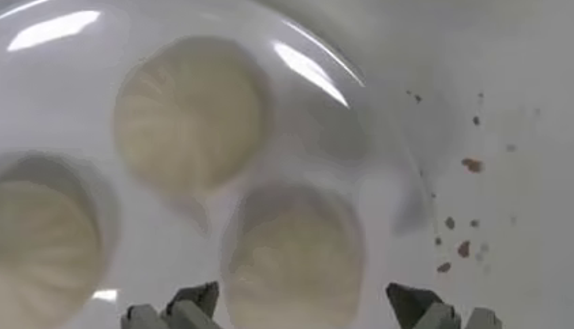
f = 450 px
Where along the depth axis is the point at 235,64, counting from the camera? 26.0 centimetres
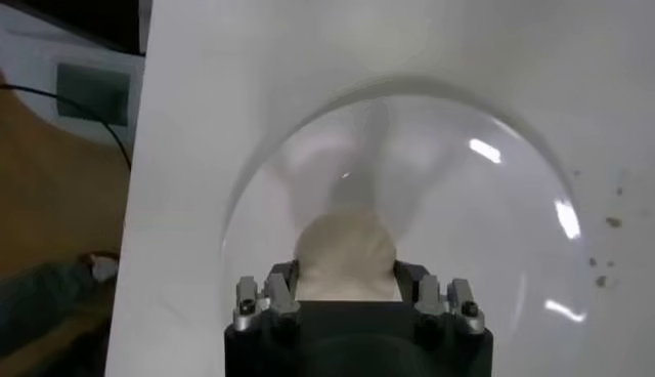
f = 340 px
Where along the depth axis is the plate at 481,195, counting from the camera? 30.0 centimetres
